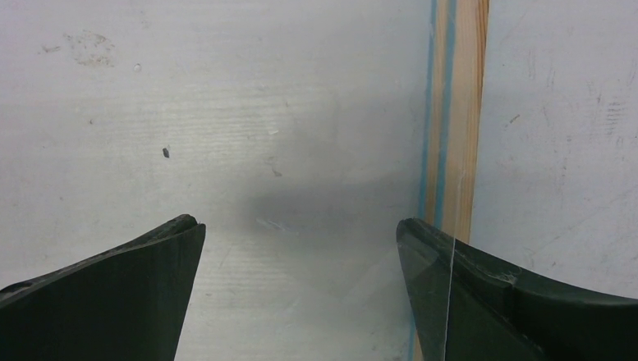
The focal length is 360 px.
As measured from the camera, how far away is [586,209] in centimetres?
19.6

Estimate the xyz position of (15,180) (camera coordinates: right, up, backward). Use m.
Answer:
(-0.169, 0.000, -0.189)

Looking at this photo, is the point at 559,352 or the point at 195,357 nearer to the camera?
the point at 559,352

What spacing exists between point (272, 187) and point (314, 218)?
29 mm

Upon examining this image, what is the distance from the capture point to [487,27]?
7.22 inches

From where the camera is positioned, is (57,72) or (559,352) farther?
(57,72)

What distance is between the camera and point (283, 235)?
0.196 m

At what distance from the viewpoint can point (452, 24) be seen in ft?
0.600

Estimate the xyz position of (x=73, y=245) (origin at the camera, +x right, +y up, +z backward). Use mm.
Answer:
(-139, -37, -195)

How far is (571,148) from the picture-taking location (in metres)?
0.192

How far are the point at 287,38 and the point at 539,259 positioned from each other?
0.181m

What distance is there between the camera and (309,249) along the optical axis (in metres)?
0.197

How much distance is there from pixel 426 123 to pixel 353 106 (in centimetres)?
3.9

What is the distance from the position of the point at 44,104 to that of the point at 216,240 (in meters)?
0.118

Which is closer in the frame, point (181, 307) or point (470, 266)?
point (470, 266)

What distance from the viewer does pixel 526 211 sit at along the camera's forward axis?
19.6 cm

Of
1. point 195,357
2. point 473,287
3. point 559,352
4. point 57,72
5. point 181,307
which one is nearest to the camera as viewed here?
point 559,352

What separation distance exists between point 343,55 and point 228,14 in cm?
6.3

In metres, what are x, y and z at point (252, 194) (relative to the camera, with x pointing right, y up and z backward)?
(-0.036, -0.008, -0.192)

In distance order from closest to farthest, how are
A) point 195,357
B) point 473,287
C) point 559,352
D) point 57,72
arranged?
point 559,352 → point 473,287 → point 57,72 → point 195,357

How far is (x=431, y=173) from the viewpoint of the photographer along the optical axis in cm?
19.2

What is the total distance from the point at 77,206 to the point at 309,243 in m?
0.131

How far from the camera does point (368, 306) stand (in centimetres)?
20.1
